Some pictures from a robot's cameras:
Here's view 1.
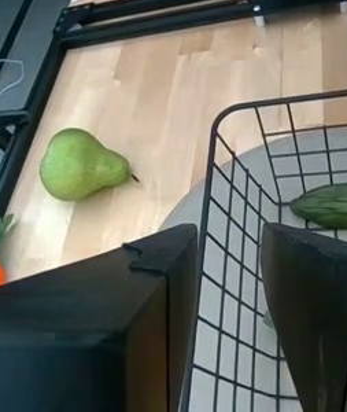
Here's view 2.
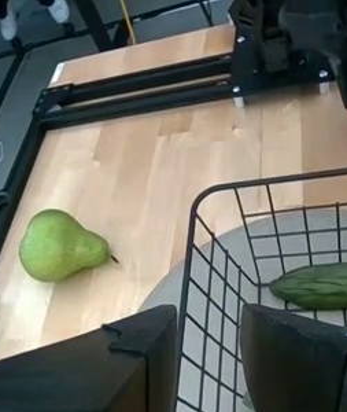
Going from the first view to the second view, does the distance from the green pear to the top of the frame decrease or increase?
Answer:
increase
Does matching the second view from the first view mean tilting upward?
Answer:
yes
